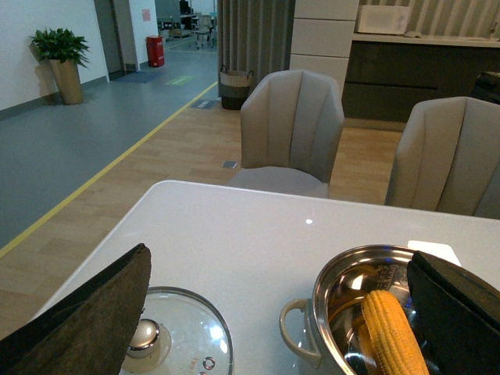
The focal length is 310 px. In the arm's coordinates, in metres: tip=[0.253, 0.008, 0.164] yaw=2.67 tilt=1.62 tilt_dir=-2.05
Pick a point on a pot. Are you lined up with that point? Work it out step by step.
Pot: at (305, 351)
Spot straight below the gripper: below the image
Offset right in the image ≈ 0.059 m
Offset up in the image ≈ 0.139 m
Image right, in the arm's axes = (cos(yaw), sin(yaw)) = (cos(2.67), sin(2.67)) = (-0.891, 0.454)
Image up, in the arm's axes = (-sin(yaw), cos(yaw)) = (-0.454, -0.891)
Move = offset right × image right + offset up × image up = 0.059 × (-0.891, 0.454) + 0.139 × (-0.454, -0.891) = (-0.116, -0.097) m
Target = tip + move = (0.253, 0.008) + (-0.116, -0.097) = (0.137, -0.089) m
Length of the move = √((-0.116)² + (-0.097)²) = 0.151 m
Lined up (within 0.02 m)? 0.151 ≥ 0.02, so no
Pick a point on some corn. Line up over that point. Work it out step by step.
Corn: at (392, 334)
Spot straight below the gripper: below the image
Offset right in the image ≈ 0.150 m
Offset up in the image ≈ 0.143 m
Image right, in the arm's axes = (cos(yaw), sin(yaw)) = (cos(2.67), sin(2.67)) = (-0.891, 0.454)
Image up, in the arm's axes = (-sin(yaw), cos(yaw)) = (-0.454, -0.891)
Move = offset right × image right + offset up × image up = 0.150 × (-0.891, 0.454) + 0.143 × (-0.454, -0.891) = (-0.199, -0.059) m
Target = tip + move = (0.253, 0.008) + (-0.199, -0.059) = (0.054, -0.051) m
Length of the move = √((-0.199)² + (-0.059)²) = 0.208 m
Lined up to begin with (within 0.02 m)? 0.208 ≥ 0.02, so no
